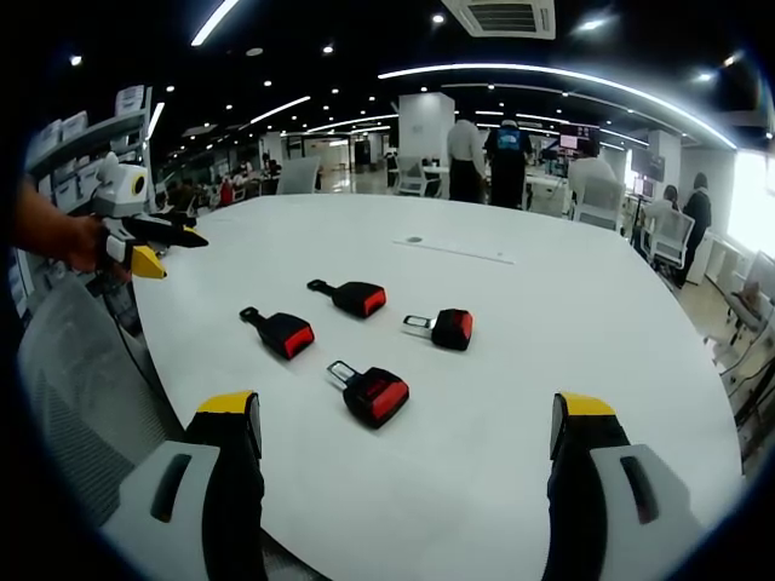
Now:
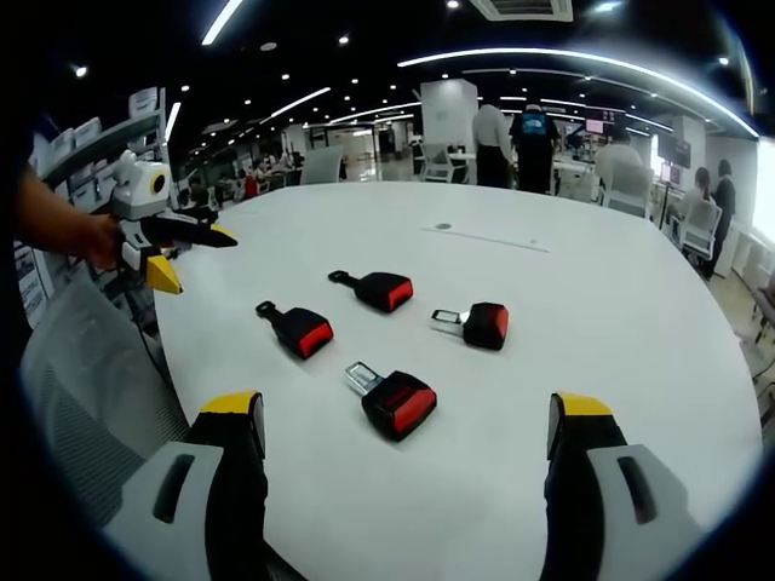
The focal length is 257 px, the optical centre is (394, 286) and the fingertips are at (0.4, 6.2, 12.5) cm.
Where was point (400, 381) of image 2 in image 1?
[376, 376]
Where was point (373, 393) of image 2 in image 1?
[352, 387]
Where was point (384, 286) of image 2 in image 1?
[360, 294]
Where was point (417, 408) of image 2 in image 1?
[392, 398]
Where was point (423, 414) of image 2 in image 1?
[398, 403]
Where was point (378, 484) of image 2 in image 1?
[361, 467]
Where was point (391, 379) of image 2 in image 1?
[368, 374]
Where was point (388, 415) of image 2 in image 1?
[367, 404]
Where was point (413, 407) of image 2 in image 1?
[389, 397]
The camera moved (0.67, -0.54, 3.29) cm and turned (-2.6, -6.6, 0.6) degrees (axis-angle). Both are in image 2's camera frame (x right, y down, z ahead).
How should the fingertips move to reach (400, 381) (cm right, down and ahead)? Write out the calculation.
In image 1: (376, 376)
Lens distortion: small
With the camera's turn undone = (376, 376) rotated by (2.6, 6.6, -0.6) degrees = (407, 363)
Disparity in y = 363 - 381 = -18 px
Pixels from centre = 363 - 286 = 77 px
Depth = (focal length · move down - pixels from centre · move ahead) / disparity = (257 · (-0.54) - 77 · 3.29) / (-18) = (-138.78 - 253.33) / (-18) = -392.11 / (-18) = 21.8 cm
Right of the camera ≈ 0.5 cm
Down from the camera ≈ 8.6 cm
Offset = (right, down, depth) - fingertips = (0.5, 8.6, 21.8) - (0.4, 6.2, 12.5) = (0.1, 2.4, 9.3) cm
Between the fingers? no
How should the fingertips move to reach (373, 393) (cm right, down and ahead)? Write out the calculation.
In image 1: (352, 387)
Lens distortion: small
With the camera's turn undone = (352, 387) rotated by (2.6, 6.6, -0.6) degrees = (383, 373)
Disparity in y = 373 - 393 = -20 px
Pixels from centre = 373 - 286 = 87 px
Depth = (focal length · move down - pixels from centre · move ahead) / disparity = (257 · (-0.54) - 87 · 3.29) / (-20) = (-138.78 - 286.23) / (-20) = -425.01 / (-20) = 21.3 cm
Right of the camera ≈ -1.8 cm
Down from the camera ≈ 9.5 cm
Offset = (right, down, depth) - fingertips = (-1.8, 9.5, 21.3) - (0.4, 6.2, 12.5) = (-2.2, 3.3, 8.8) cm
Between the fingers? no
